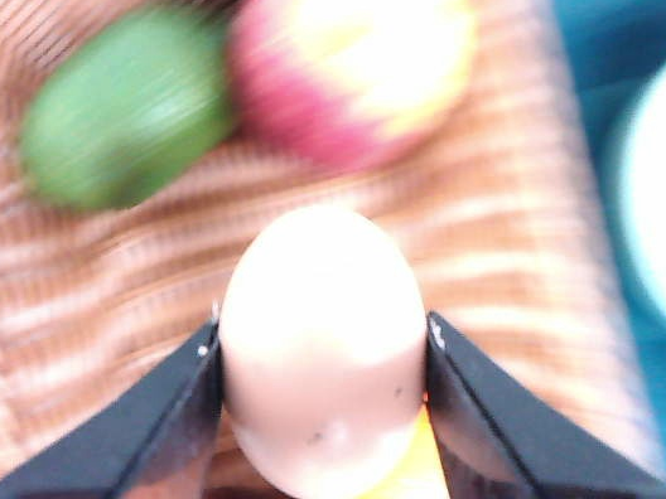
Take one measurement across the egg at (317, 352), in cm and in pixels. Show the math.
True size ≈ 3.7 cm
Opposite edges: (222, 352), (424, 352)
Apparent size = 424 − 222 = 202 px
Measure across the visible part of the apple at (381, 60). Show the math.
True size ≈ 8.0 cm
Opposite edges: (244, 1), (460, 94)
Apparent size = √((460 − 244)² + (94 − 1)²) = 235 px
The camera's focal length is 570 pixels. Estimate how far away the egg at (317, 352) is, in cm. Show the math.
Distance from the camera = focal length × true size ÷ apparent size = 570 × 3.7 ÷ 202 = 10.4 cm
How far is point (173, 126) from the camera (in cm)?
19.6
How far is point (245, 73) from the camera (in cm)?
17.9
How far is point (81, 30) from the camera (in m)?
0.23
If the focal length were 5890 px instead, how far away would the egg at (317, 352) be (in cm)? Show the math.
Distance from the camera = focal length × true size ÷ apparent size = 5890 × 3.7 ÷ 202 = 107.9 cm
